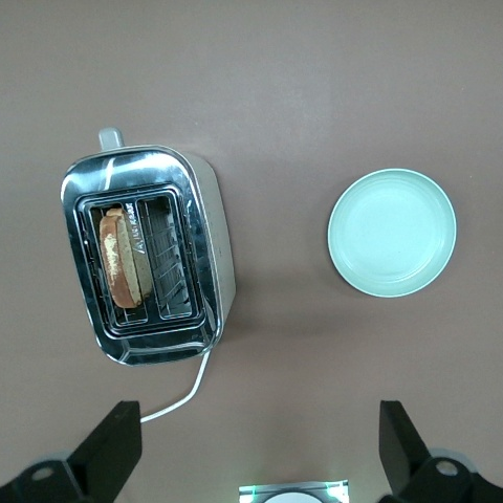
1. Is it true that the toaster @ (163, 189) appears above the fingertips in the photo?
Yes.
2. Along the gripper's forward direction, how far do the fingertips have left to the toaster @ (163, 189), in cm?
Roughly 28.3 cm.
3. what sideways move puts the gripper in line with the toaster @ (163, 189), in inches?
Best guess: 4.8 in left.
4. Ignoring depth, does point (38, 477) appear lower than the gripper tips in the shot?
Yes.
